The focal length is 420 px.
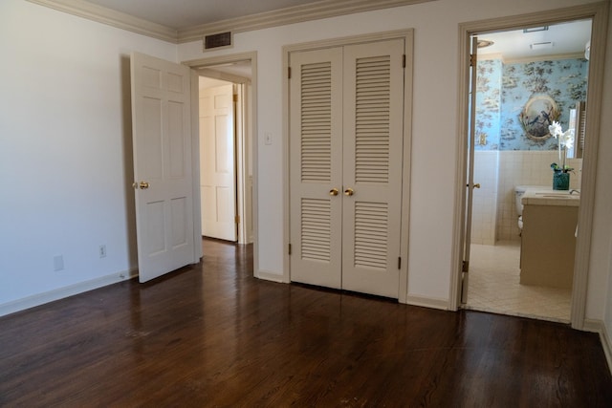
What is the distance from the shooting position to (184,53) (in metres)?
4.46

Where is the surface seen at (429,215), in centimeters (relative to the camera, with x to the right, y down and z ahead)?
(97, 9, 333)

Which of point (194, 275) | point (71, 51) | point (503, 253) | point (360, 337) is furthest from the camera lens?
point (503, 253)

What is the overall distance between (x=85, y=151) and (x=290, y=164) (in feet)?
5.83

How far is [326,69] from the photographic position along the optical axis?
3.63 m

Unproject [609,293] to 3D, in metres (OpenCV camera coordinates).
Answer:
(1.94, 0.58, 2.72)

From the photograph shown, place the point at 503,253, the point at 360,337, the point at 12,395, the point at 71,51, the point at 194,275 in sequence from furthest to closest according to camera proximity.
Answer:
1. the point at 503,253
2. the point at 194,275
3. the point at 71,51
4. the point at 360,337
5. the point at 12,395

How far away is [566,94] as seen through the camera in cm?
565

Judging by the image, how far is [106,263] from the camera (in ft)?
12.9

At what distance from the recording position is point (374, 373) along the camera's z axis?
7.76 ft

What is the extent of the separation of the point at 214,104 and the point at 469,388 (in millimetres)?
4781

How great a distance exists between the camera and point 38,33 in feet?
10.8

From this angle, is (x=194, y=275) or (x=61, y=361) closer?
(x=61, y=361)

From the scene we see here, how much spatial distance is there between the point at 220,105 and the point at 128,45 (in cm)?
183

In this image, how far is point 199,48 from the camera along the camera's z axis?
4.35 m

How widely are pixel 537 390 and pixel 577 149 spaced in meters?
3.07

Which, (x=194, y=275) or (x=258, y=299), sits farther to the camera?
(x=194, y=275)

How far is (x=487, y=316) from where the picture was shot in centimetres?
319

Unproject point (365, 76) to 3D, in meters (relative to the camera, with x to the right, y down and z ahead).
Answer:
(0.49, -1.04, 3.47)

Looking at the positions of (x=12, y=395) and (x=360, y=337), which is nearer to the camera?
(x=12, y=395)

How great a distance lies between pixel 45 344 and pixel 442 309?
9.18ft

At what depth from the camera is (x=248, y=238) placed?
19.0 feet

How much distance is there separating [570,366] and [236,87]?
15.4ft
